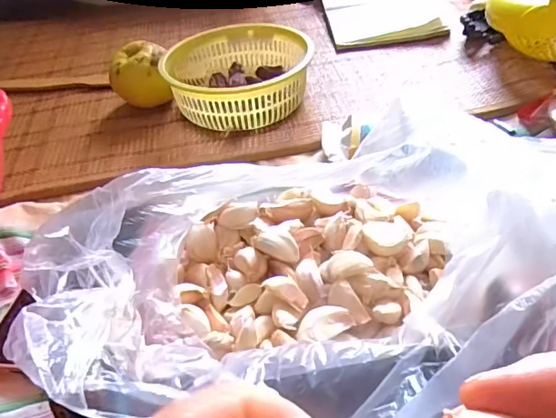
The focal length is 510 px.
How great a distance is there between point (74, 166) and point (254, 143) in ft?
0.572

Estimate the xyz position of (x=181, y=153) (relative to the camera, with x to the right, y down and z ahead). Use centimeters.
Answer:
(-9.2, -5.3, 48.1)

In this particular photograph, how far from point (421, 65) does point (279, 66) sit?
0.516 ft

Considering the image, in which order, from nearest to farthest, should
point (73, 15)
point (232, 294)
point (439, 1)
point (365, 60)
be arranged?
point (232, 294)
point (365, 60)
point (439, 1)
point (73, 15)

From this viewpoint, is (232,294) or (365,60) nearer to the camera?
(232,294)

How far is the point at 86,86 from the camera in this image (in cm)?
60.8

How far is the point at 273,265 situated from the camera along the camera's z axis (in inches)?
13.66

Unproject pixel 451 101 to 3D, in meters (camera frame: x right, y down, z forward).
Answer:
(0.170, -0.106, 0.498)

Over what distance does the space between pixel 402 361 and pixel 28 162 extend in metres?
0.426

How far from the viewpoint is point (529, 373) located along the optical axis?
4.99 inches

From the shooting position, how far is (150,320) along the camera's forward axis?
30.5cm

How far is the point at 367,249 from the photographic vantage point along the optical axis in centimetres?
35.3

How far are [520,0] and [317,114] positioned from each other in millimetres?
222

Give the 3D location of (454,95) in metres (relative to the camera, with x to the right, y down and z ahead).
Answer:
(0.176, -0.113, 0.505)

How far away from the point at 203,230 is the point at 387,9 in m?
0.455

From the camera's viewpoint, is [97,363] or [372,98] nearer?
[97,363]

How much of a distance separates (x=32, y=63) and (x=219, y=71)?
28.9 cm

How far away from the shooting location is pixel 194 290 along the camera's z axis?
33.4cm

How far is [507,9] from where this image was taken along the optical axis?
500 millimetres

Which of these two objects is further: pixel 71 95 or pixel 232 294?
pixel 71 95

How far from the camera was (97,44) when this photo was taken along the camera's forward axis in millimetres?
708

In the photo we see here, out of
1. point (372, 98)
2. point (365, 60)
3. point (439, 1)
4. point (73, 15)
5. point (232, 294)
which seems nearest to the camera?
point (232, 294)

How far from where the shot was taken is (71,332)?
234 millimetres
